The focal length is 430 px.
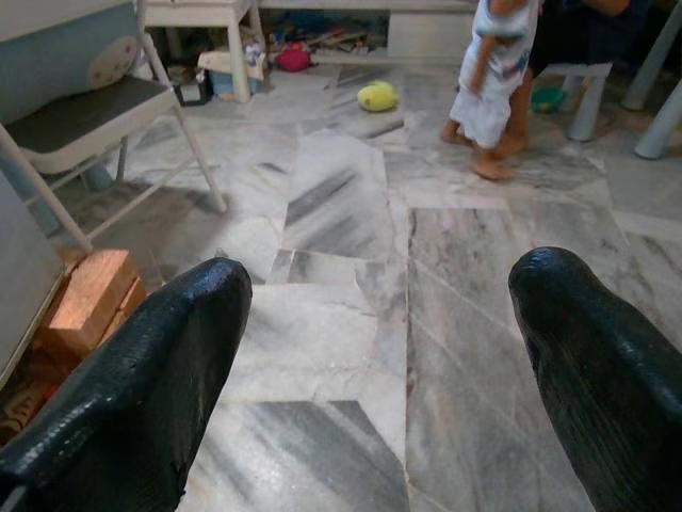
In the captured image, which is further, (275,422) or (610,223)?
(610,223)

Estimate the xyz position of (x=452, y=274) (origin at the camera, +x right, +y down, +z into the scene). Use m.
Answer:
(0.288, 0.064, 1.121)

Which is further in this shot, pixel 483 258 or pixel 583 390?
pixel 483 258

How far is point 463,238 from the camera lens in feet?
4.03

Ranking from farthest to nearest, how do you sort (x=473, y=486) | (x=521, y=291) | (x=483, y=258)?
(x=483, y=258) > (x=473, y=486) > (x=521, y=291)

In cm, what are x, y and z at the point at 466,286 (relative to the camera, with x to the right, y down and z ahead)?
(31.6, 9.2, 109.4)

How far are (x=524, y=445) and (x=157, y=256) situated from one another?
3.200 ft

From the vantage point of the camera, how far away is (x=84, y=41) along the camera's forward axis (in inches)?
34.20

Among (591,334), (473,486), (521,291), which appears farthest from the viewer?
(473,486)

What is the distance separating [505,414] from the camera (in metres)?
0.85

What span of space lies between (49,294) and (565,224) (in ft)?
4.26

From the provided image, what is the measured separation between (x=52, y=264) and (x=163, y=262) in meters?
0.36

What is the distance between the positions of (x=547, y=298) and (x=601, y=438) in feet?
0.09

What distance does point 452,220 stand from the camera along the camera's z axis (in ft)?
4.23

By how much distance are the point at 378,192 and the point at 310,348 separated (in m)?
0.62

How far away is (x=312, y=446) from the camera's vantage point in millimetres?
805

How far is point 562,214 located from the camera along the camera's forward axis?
1314 mm

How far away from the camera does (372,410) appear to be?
85.4cm

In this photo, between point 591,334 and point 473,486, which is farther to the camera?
point 473,486

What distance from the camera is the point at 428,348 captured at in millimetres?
957

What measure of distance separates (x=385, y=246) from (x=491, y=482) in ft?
2.04

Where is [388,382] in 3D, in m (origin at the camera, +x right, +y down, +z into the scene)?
(0.098, 0.275, 0.897)

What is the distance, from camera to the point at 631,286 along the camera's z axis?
109.9cm
